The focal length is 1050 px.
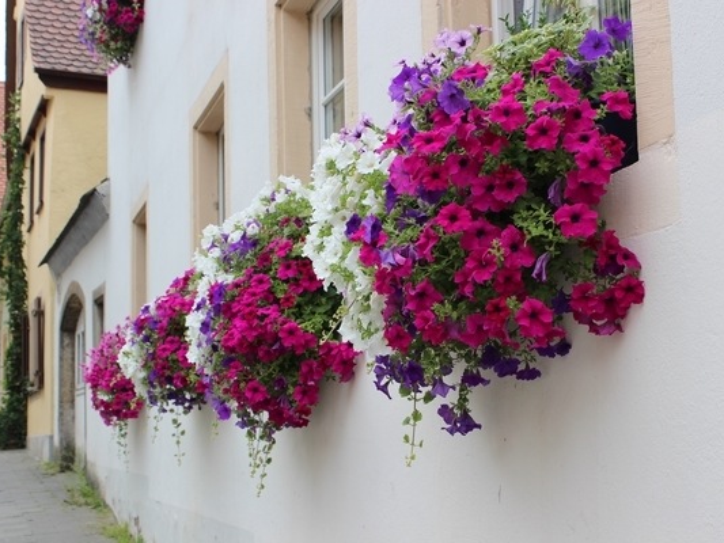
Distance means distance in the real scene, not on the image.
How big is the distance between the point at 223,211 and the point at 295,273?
116 inches

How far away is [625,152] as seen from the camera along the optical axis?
2.53 m

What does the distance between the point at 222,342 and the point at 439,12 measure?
159 cm

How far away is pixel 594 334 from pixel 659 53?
0.69m

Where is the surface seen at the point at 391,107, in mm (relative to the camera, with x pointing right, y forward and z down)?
(114, 3984, -622)

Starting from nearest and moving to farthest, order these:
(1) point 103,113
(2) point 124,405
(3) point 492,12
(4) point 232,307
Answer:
(3) point 492,12, (4) point 232,307, (2) point 124,405, (1) point 103,113

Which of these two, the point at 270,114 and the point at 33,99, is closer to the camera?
the point at 270,114

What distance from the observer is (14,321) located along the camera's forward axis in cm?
1835

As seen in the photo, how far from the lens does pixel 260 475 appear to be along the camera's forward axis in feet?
17.3

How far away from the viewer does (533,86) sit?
8.10 ft

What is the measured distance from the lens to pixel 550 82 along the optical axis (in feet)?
7.99

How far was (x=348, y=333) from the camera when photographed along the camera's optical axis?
3.08 m

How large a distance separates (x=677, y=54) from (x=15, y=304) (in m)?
17.4

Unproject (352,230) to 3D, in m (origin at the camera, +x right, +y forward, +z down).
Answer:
(-0.03, 2.94, -0.12)

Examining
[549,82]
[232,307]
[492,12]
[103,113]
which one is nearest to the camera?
[549,82]

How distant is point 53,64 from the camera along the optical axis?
51.8ft

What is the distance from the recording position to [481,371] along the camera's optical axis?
3.10 m

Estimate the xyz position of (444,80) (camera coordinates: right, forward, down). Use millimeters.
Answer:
(202, 2553, -465)

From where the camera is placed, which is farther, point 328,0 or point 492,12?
point 328,0

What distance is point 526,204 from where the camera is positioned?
2459 millimetres

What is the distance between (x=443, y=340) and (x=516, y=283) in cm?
27

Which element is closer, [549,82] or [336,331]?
[549,82]

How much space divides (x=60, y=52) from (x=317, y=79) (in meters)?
12.0
